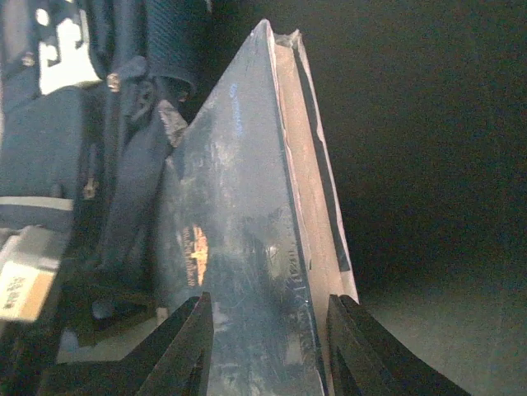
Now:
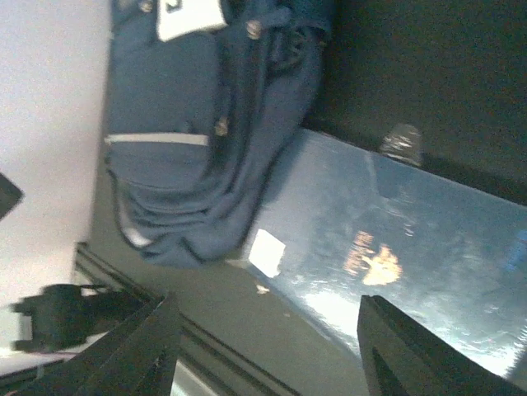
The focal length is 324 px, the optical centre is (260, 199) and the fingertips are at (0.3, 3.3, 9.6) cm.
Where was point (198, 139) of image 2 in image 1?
[65, 204]
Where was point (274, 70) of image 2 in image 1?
[131, 123]
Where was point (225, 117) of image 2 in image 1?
[91, 179]
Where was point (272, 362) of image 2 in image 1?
out of view
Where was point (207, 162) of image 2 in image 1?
[74, 228]
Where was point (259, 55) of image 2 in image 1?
[120, 109]
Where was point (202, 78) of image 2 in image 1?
[71, 138]
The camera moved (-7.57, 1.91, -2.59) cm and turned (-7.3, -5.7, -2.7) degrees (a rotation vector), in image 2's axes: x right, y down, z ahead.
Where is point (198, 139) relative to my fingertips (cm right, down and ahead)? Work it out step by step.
Same point in image 1: (65, 204)
Lens distortion: small
With the camera's turn undone = (65, 204) rotated by (7.3, 5.7, 2.7) degrees = (106, 155)
Disparity in x = 106 - 198 = -92 px
Pixels from centre = 106 - 260 = -154 px
Depth = (focal length * move right - pixels from centre * move ahead) / disparity = (324 * (-7.57) - (-154) * (-2.59)) / (-92) = (-2452.68 - 398.86) / (-92) = -2851.54 / (-92) = 31.0 cm
Right of the camera = (x - centre x) * depth / focal length = (198 - 260) * 31.0 / 324 = -5.9 cm
Down from the camera = (y - centre y) * depth / focal length = (139 - 199) * 31.0 / 324 = -5.7 cm
Offset = (right, down, depth) - fingertips = (-5.9, -5.7, 31.0) - (0.3, 3.3, 9.6) = (-6.2, -9.0, 21.4) cm
Would closing now pinch that exact spot? no
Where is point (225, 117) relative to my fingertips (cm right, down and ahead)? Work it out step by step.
Same point in image 1: (91, 179)
Lens distortion: small
With the camera's turn undone = (91, 179) rotated by (7.3, 5.7, 2.7) degrees = (130, 132)
Disparity in x = 130 - 225 = -95 px
Pixels from centre = 130 - 260 = -130 px
Depth = (focal length * move right - pixels from centre * move ahead) / disparity = (324 * (-7.57) - (-130) * (-2.59)) / (-95) = (-2452.68 - 336.7) / (-95) = -2789.38 / (-95) = 29.4 cm
Right of the camera = (x - centre x) * depth / focal length = (225 - 260) * 29.4 / 324 = -3.2 cm
Down from the camera = (y - centre y) * depth / focal length = (117 - 199) * 29.4 / 324 = -7.4 cm
Offset = (right, down, depth) - fingertips = (-3.2, -7.4, 29.4) - (0.3, 3.3, 9.6) = (-3.5, -10.7, 19.8) cm
Would closing now pinch that exact spot? no
